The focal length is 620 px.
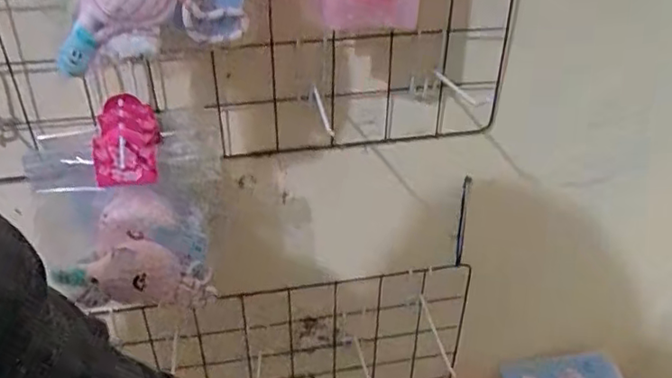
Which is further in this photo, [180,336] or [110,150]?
[180,336]

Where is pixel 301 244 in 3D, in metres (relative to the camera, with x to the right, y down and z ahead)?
(-0.038, 0.063, 0.692)

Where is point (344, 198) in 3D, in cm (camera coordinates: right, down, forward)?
(0.9, 1.1, 66.9)

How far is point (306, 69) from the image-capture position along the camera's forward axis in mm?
567

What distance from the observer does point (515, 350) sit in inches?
37.00

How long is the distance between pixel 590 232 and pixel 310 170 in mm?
387

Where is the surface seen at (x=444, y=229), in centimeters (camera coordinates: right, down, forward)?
(12.6, 4.7, 71.8)

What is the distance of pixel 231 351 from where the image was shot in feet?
2.474

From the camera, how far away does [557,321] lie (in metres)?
0.900

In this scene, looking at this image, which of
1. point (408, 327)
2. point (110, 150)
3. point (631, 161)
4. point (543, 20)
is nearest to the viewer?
point (110, 150)

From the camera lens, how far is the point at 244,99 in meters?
0.576

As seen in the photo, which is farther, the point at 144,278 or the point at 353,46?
the point at 353,46

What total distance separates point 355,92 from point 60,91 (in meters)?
0.264

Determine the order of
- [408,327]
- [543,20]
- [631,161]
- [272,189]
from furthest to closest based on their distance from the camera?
1. [408,327]
2. [631,161]
3. [272,189]
4. [543,20]

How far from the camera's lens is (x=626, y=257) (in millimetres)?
822

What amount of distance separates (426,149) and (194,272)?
0.272 m

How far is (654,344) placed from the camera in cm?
85.2

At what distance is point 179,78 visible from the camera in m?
0.552

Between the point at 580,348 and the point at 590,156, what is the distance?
0.331 meters

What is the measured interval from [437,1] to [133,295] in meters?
0.363

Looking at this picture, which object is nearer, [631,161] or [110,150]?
[110,150]

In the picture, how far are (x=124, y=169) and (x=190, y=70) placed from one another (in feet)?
0.376

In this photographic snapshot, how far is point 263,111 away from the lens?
1.903 ft
